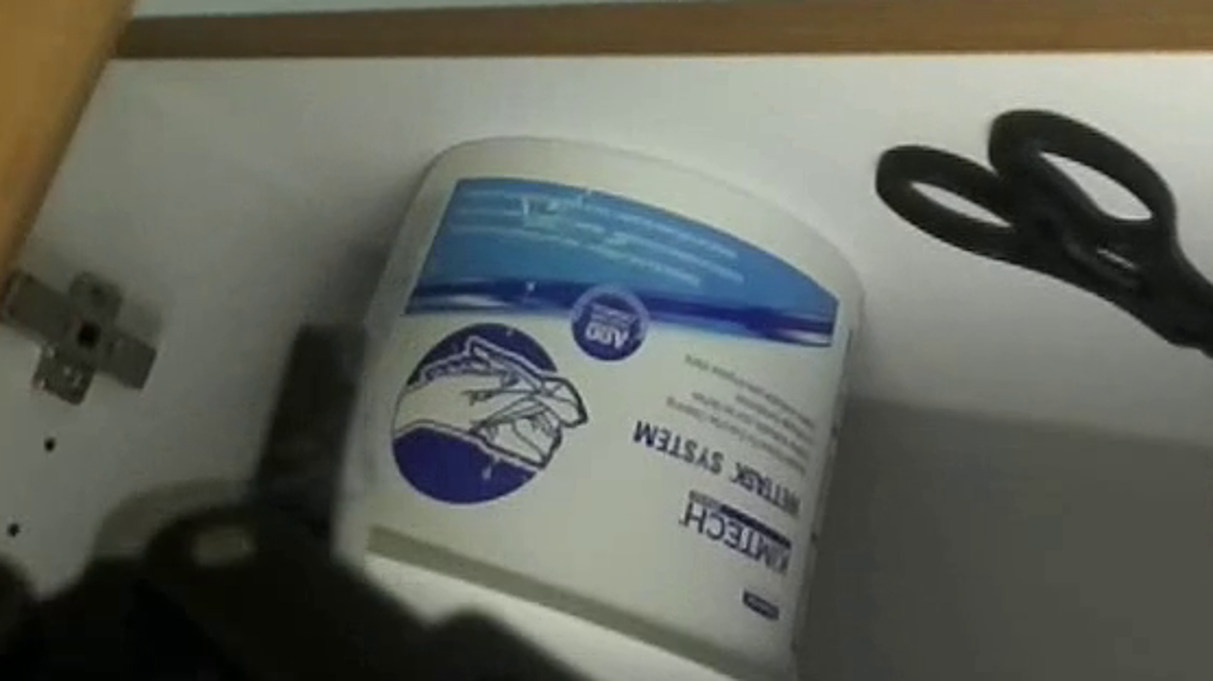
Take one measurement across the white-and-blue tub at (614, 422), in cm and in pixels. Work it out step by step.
Real size: about 14.1 cm
Edge pixels: (567, 616), (637, 154)
Size in pixels = sqrt((637 - 567)^2 + (616 - 154)^2) = 467 px
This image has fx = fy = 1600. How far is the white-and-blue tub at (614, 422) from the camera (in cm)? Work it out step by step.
Depth = focal length * real size / size in pixels = 1600 * 14.1 / 467 = 48.3 cm
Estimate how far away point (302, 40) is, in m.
0.516
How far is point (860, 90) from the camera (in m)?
0.414
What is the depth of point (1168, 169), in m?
0.391
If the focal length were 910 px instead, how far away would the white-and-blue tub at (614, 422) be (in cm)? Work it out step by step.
Depth = focal length * real size / size in pixels = 910 * 14.1 / 467 = 27.5 cm
